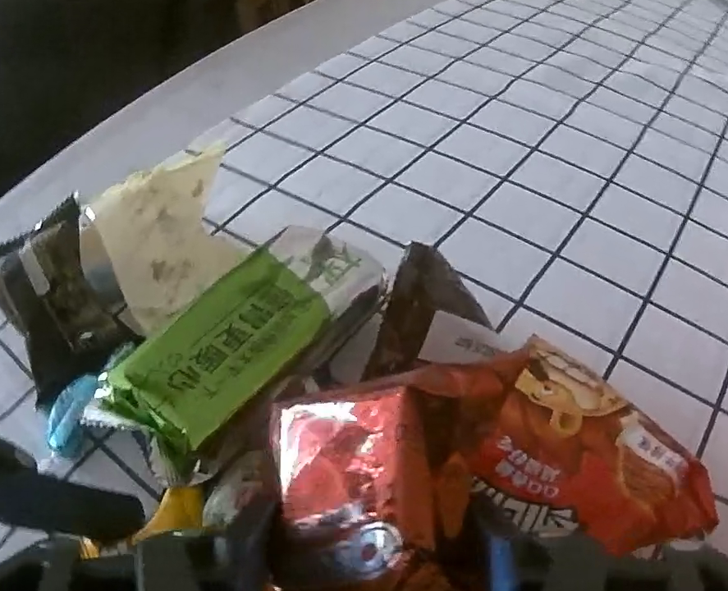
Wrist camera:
| straight-line distance point (x=466, y=204) to point (x=320, y=341) (centimetres) | 12.7 |
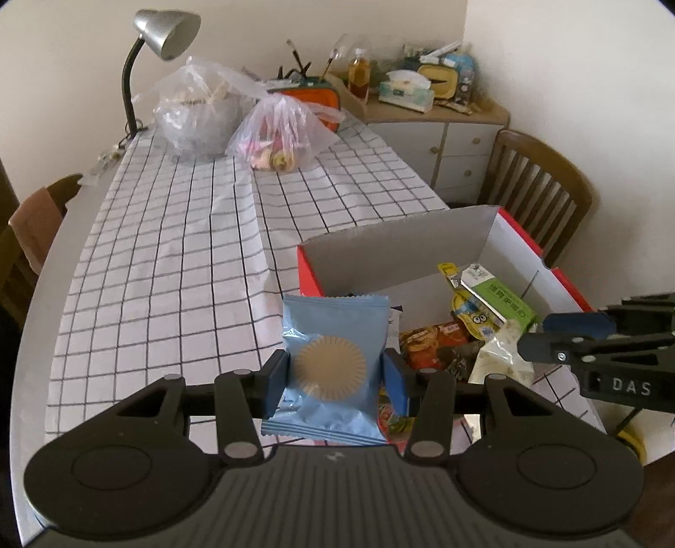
| straight-line distance point (x=543, y=486) to point (x=352, y=231) (centimetres) | 30.0 |
